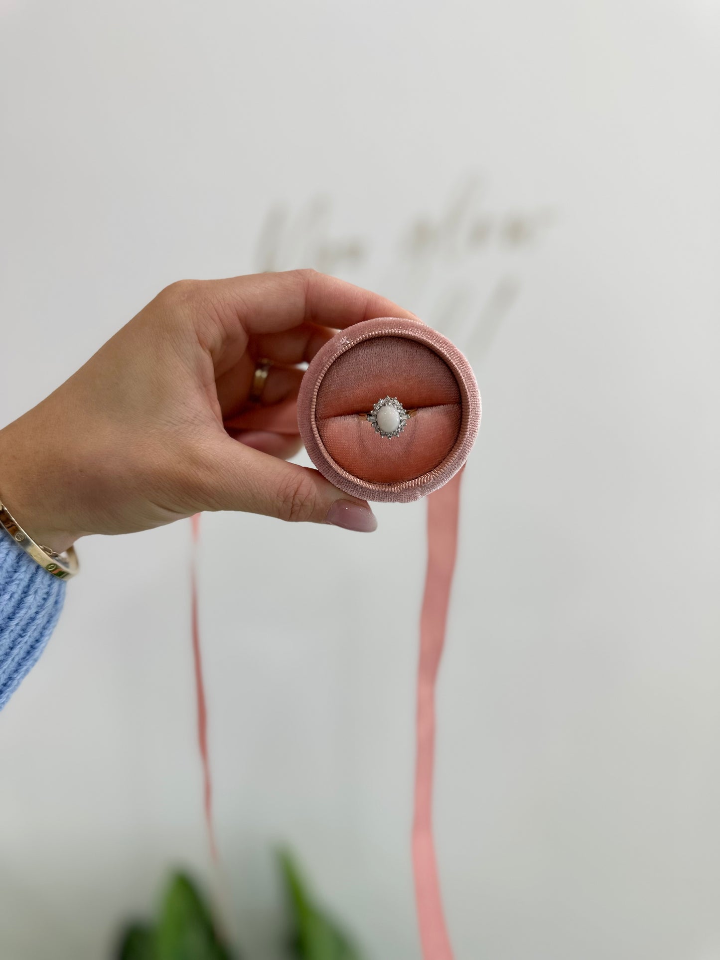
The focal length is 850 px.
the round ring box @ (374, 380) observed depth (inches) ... 9.8
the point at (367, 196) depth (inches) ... 13.6
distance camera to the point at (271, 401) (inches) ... 13.6
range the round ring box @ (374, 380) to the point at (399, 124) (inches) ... 5.7
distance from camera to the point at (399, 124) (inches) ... 13.3
